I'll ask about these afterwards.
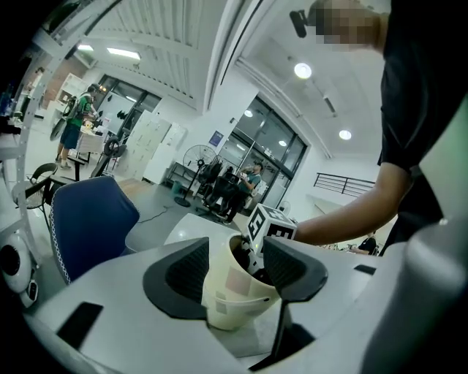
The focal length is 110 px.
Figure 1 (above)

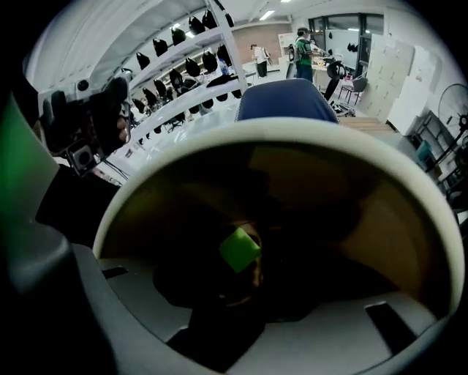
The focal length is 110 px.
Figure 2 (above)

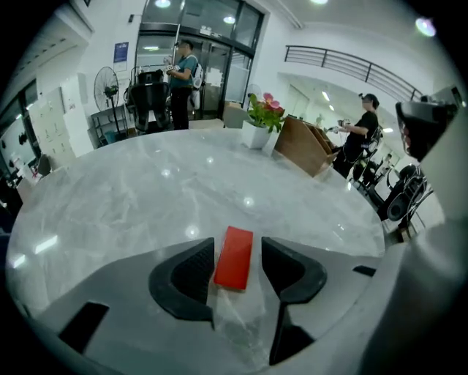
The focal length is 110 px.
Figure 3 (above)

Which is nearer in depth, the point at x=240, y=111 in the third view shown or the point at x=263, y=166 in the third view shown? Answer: point at x=263, y=166 in the third view shown
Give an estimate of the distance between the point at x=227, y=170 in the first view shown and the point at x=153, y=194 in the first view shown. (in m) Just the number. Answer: 2.18
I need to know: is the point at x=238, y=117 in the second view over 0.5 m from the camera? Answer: No.
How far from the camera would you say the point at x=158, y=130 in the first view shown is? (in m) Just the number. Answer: 2.33
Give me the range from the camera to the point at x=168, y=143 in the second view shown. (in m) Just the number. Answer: 1.34
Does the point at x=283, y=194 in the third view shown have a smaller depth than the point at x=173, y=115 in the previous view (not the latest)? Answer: Yes.
